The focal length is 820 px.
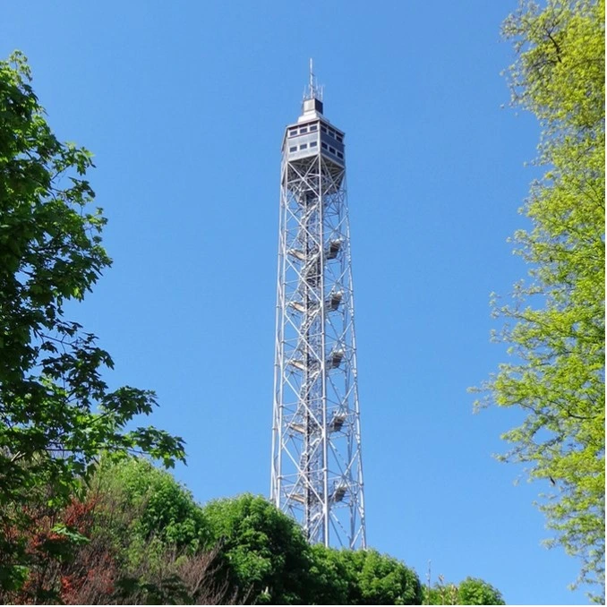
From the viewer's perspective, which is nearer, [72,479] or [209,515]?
[72,479]

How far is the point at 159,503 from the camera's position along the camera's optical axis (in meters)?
24.0

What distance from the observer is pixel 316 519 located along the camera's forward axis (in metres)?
42.6

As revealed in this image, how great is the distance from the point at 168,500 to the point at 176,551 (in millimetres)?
2234

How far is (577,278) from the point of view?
480 inches

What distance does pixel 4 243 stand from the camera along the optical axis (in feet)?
25.8

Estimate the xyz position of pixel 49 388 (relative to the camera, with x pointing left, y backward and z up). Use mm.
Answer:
(2961, -9617, -987)

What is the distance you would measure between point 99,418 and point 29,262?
2017 mm

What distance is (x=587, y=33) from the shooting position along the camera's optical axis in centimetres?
1052

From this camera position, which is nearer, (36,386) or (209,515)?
(36,386)

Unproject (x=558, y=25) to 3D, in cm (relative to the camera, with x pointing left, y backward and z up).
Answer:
(-358, -1159, 391)

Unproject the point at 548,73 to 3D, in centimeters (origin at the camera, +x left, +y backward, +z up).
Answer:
(-351, -1183, 329)

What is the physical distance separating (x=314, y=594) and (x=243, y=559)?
348 centimetres

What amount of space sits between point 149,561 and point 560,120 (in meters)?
11.1

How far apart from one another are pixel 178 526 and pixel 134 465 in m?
2.36

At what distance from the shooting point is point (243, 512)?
27188 mm

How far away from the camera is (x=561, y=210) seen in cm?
1196

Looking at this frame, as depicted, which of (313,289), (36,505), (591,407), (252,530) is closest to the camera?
(591,407)

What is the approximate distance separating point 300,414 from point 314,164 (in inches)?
592

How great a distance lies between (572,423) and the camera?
1146 centimetres

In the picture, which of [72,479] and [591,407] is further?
[591,407]

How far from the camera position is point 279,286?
1870 inches

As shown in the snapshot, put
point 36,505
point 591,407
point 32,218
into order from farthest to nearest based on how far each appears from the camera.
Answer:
1. point 36,505
2. point 591,407
3. point 32,218
